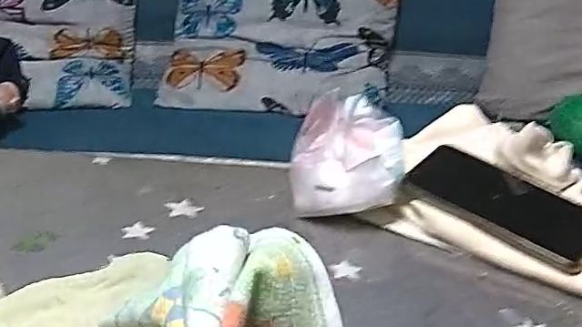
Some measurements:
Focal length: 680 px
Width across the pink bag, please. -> ~9.2 centimetres
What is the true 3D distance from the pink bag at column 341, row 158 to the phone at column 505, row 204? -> ~13.6 centimetres
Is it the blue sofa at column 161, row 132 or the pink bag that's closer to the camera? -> The pink bag
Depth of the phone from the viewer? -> ~49.4 centimetres
